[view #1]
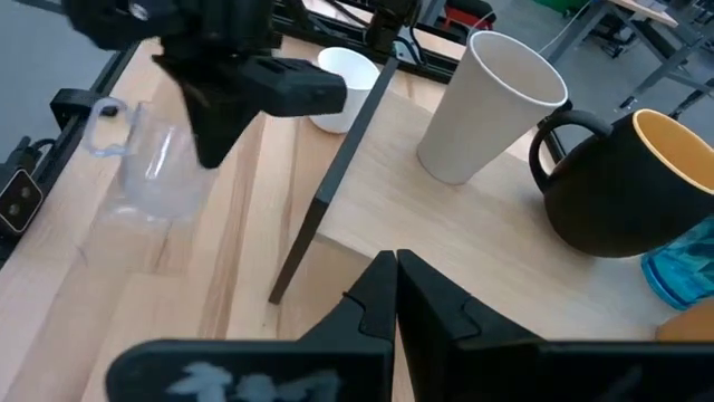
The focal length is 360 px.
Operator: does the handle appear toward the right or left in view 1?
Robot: right
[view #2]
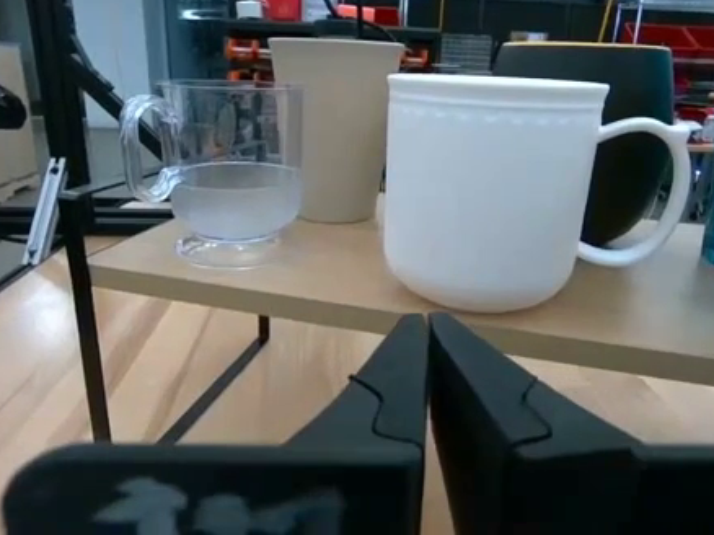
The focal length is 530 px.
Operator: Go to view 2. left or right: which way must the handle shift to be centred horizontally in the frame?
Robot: right
